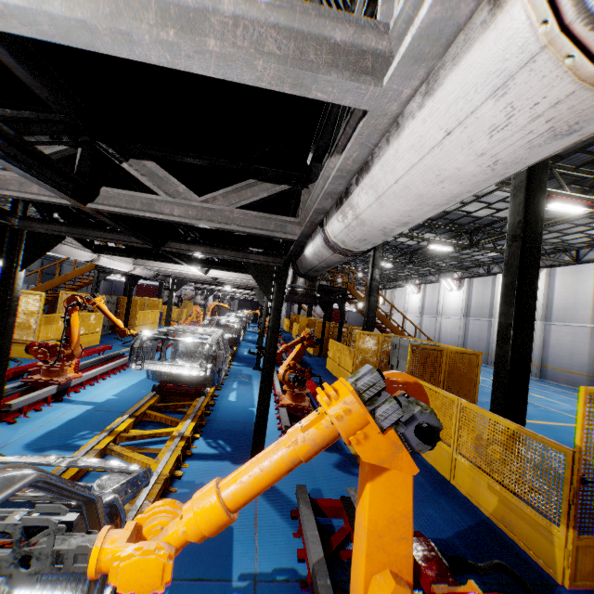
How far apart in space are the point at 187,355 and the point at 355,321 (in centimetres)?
4909

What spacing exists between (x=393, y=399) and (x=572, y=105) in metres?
1.11

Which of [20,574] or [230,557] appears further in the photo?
[230,557]

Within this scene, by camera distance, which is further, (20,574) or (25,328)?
(25,328)

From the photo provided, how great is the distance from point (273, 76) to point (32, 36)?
2.26 ft

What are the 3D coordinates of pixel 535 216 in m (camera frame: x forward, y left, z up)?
(5.68, -4.57, 1.53)

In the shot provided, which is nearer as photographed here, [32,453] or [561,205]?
[32,453]

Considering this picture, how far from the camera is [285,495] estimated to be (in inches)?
172

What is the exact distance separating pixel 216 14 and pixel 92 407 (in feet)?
25.9

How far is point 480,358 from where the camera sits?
25.1ft

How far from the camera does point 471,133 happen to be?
2.74ft

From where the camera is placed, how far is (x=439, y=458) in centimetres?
575

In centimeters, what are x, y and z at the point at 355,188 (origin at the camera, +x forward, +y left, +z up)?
(159, -32, 58)

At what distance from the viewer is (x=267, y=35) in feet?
2.88

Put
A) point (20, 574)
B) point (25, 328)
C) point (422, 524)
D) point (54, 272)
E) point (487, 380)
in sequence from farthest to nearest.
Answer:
1. point (54, 272)
2. point (487, 380)
3. point (25, 328)
4. point (422, 524)
5. point (20, 574)

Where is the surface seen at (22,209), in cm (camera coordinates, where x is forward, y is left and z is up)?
(445, 410, 131)

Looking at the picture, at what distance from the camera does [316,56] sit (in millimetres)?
894

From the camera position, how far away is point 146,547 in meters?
1.16

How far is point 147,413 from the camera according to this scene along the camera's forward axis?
631 centimetres

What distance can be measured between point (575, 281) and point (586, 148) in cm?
1372

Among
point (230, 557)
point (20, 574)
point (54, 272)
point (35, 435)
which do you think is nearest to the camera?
point (20, 574)

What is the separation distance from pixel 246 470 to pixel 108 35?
1.56m

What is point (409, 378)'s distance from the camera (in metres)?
1.63
